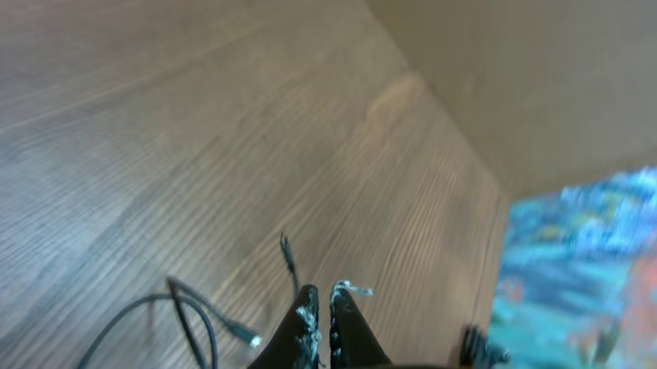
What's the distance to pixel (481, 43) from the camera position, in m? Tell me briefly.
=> The estimated depth of pixel (481, 43) from the camera is 0.649 m.
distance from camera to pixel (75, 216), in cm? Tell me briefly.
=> The distance from the camera to pixel (75, 216) is 28.1 cm.
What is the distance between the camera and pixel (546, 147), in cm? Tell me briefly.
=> Pixel (546, 147) appears at a camera distance of 70.9 cm.
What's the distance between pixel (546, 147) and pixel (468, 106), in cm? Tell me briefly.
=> Pixel (546, 147) and pixel (468, 106) sit about 18.5 cm from each other.
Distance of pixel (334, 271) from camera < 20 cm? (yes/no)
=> no
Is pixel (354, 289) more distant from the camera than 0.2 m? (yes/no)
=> yes
